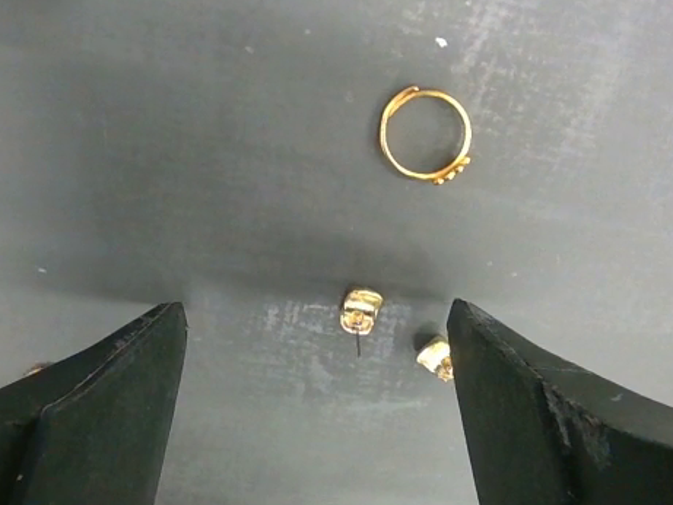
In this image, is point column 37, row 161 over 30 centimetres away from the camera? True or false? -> False.
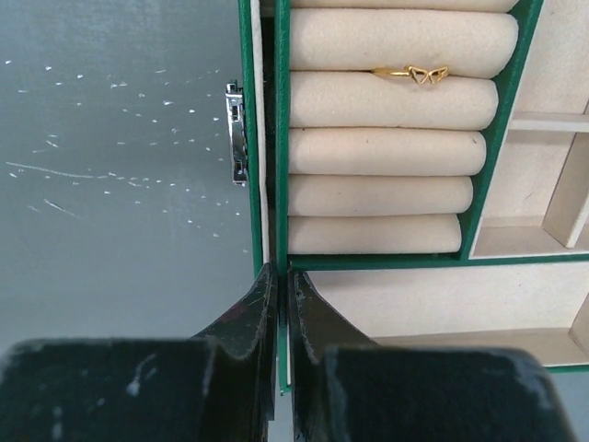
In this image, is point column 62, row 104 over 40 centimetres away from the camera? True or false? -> False.
